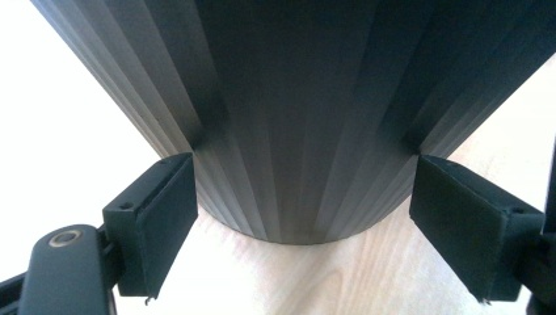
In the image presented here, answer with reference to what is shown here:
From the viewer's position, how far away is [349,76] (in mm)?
62

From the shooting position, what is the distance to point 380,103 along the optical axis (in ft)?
0.23

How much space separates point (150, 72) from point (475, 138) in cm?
24.0

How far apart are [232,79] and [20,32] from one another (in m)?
0.41

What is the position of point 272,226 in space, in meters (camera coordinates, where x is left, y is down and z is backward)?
(0.003, 0.037, -0.153)

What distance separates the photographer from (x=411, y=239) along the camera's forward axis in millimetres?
181

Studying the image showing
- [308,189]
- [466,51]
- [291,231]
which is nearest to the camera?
[466,51]

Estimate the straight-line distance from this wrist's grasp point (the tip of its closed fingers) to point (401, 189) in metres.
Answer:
0.06

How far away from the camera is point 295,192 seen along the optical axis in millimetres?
102

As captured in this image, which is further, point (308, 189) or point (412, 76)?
point (308, 189)

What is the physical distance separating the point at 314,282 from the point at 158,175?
0.412 ft

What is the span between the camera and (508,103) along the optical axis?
9.42 inches

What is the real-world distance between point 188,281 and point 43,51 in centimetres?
30.6

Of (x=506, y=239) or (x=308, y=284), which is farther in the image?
(x=308, y=284)

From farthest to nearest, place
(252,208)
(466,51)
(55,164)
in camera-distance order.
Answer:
(55,164), (252,208), (466,51)

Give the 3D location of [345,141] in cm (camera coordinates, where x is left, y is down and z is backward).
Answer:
(-1.9, -0.5, -8.0)

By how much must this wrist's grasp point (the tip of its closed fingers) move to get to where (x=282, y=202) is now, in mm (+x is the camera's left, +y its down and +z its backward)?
(8, 11, -1)

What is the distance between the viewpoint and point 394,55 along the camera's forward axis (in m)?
0.06

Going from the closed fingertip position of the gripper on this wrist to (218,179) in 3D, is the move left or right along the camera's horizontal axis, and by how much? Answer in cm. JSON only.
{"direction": "left", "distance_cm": 3.3}

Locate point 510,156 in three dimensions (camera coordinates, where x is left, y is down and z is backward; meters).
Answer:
(-0.174, -0.001, -0.211)

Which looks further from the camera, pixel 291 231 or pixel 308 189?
pixel 291 231

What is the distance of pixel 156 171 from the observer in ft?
0.28

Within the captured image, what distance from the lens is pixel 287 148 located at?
83 millimetres

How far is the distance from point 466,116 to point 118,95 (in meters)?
0.11

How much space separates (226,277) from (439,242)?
5.09 inches

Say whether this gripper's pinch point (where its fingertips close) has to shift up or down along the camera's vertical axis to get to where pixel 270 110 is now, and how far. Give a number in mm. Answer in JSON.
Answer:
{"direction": "up", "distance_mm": 19}

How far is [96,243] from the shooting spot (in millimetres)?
61
